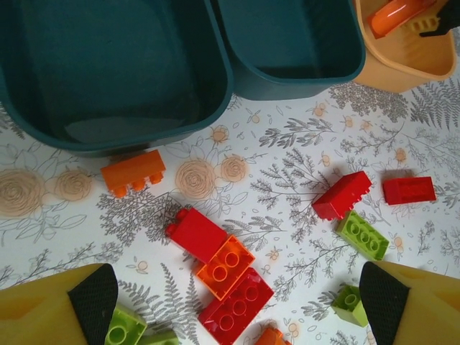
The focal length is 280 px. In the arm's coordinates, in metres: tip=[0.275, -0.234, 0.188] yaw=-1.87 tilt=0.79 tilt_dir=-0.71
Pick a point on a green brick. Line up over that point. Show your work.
Green brick: pixel (355, 230)
Where the gripper would land: (164, 258)
Error right in the image: about 0.212 m
Error up in the image: about 0.027 m
Image right, in the arm's axes = (cos(yaw), sin(yaw)) = (cos(-1.87), sin(-1.87)) = (-0.295, -0.956)
Image up, in the arm's axes = (-sin(yaw), cos(yaw)) = (0.956, -0.295)
Move = error right * image right + error up * image up = 0.212 * (-0.295, -0.956) + 0.027 * (0.956, -0.295) = (-0.037, -0.211) m
Goal = tip + move = (0.275, -0.234) + (-0.037, -0.211) = (0.238, -0.445) m
Distance to move = sqrt((-0.037)^2 + (-0.211)^2) = 0.214 m
Lined up before the move (within 0.02 m)? 0.214 >= 0.02, so no
